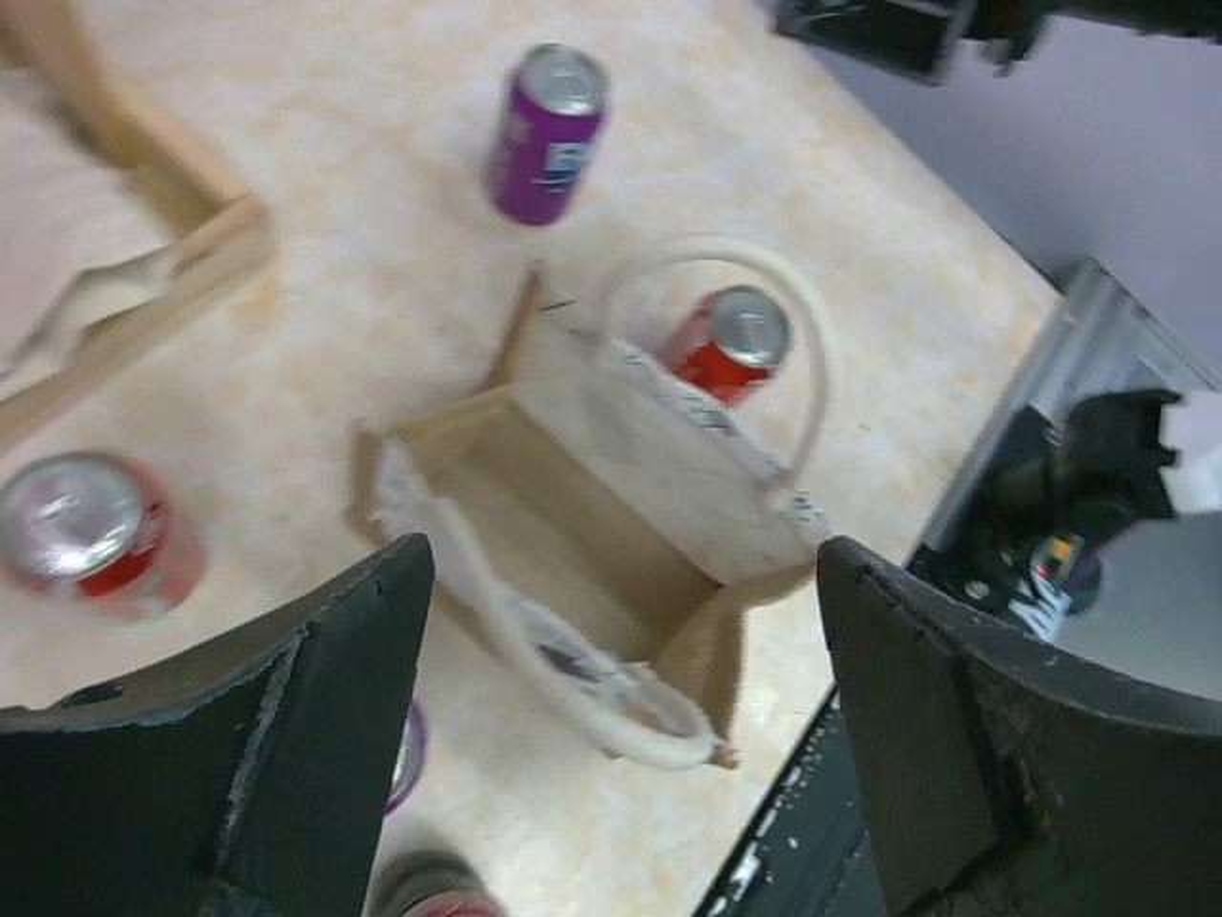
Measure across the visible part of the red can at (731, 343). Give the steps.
Actual size ≈ 6.0 cm
Edges: (694, 311), (771, 377)
Size in pixels = √((771 - 694)² + (377 - 311)²) = 101 px
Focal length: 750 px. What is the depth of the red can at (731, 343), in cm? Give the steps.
Depth = focal length × actual size / size in pixels = 750 × 6.0 / 101 = 44.6 cm
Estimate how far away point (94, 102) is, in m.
0.403
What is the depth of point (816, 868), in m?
0.470
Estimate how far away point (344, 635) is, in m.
0.105
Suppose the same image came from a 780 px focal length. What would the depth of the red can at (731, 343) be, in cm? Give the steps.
Depth = focal length × actual size / size in pixels = 780 × 6.0 / 101 = 46.3 cm
